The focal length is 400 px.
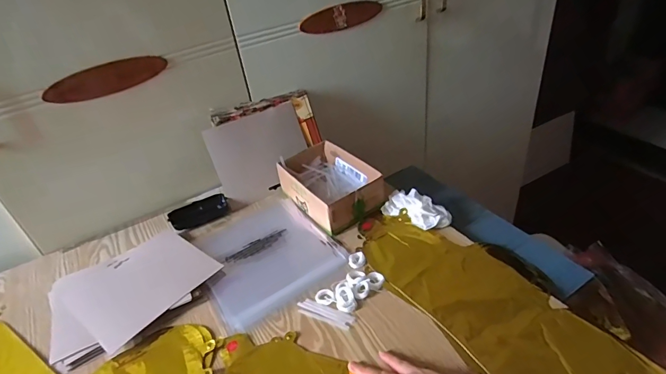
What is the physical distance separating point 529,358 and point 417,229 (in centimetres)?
25.7

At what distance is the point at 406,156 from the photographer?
1.16 metres

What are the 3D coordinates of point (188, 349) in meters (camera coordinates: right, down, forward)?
(-0.197, 0.223, 0.541)

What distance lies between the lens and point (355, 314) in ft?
1.84

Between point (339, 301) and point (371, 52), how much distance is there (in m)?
0.69

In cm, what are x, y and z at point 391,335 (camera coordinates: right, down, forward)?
(7.7, 19.8, 52.9)

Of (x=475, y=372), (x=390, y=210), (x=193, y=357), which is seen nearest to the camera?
(x=475, y=372)

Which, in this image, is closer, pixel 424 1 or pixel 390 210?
pixel 390 210

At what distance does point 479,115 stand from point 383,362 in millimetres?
1148

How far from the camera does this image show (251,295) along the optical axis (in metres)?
0.61

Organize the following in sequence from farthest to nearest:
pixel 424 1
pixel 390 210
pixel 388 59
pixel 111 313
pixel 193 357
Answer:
pixel 388 59 → pixel 424 1 → pixel 390 210 → pixel 111 313 → pixel 193 357

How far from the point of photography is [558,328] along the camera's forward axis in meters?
0.50

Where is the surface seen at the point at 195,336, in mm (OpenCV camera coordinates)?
(-193, 210, 556)

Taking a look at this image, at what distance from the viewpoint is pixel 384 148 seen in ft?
3.79

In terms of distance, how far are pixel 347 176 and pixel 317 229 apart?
0.13 meters

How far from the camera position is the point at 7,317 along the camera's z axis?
0.63 meters

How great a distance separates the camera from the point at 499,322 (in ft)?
1.73

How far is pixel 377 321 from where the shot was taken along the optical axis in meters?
0.55

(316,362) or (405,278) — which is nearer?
(316,362)

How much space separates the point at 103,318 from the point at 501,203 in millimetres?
1394

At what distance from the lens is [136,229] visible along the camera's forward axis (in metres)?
0.78

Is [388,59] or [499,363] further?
[388,59]

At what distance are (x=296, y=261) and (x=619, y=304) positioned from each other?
69.6cm
